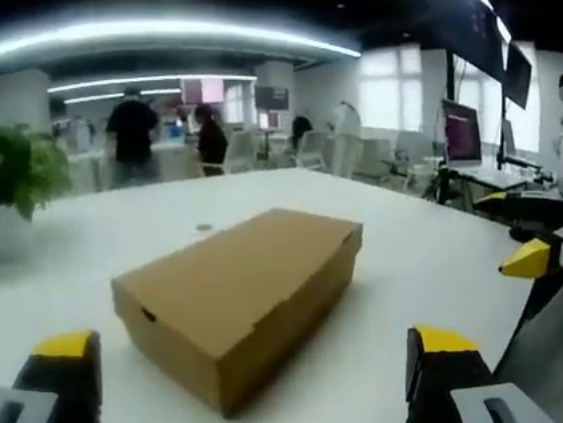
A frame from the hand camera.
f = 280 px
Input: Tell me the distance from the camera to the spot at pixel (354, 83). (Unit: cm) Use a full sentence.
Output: The z-distance from the camera to the spot at pixel (354, 83) is 536.5 cm.
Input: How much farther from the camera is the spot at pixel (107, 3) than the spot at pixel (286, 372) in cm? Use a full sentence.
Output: Measured from the camera, the spot at pixel (107, 3) sits behind the spot at pixel (286, 372) by 178.0 cm.
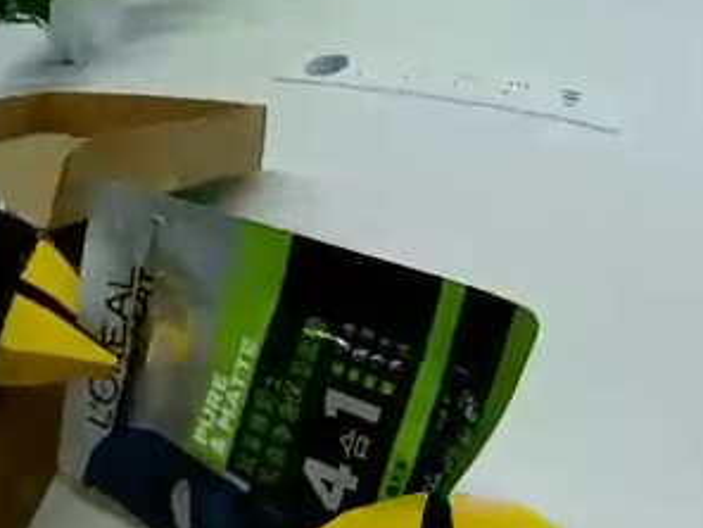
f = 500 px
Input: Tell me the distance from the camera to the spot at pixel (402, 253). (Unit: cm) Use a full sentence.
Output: The z-distance from the camera to the spot at pixel (402, 253) is 25.8 cm.
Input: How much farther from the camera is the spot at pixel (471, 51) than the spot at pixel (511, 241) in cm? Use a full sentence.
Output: Measured from the camera, the spot at pixel (471, 51) sits behind the spot at pixel (511, 241) by 16.0 cm.
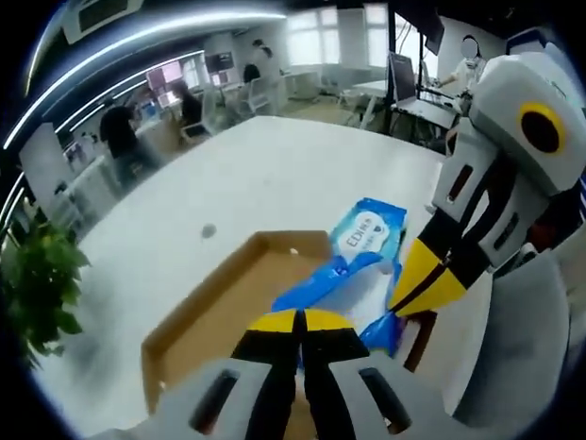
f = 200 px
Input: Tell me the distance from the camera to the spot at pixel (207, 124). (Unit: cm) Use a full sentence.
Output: The z-distance from the camera to the spot at pixel (207, 124) is 210.2 cm.
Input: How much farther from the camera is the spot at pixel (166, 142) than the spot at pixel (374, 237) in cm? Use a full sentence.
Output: Measured from the camera, the spot at pixel (166, 142) sits behind the spot at pixel (374, 237) by 188.5 cm.
